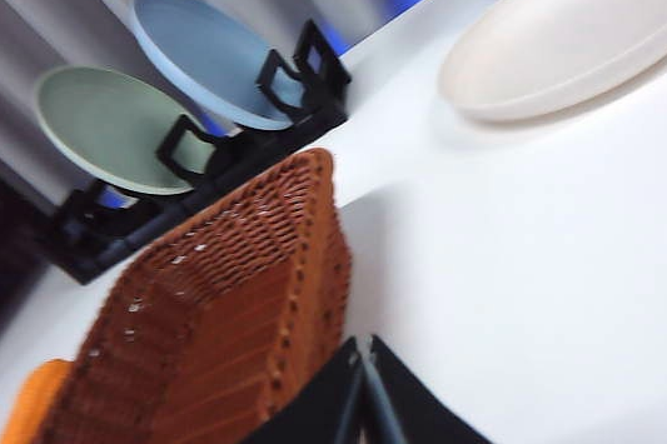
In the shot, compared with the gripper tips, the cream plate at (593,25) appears higher.
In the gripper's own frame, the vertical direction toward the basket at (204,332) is down.
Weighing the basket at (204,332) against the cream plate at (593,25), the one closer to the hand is the basket.
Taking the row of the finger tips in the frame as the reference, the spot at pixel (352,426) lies below it.
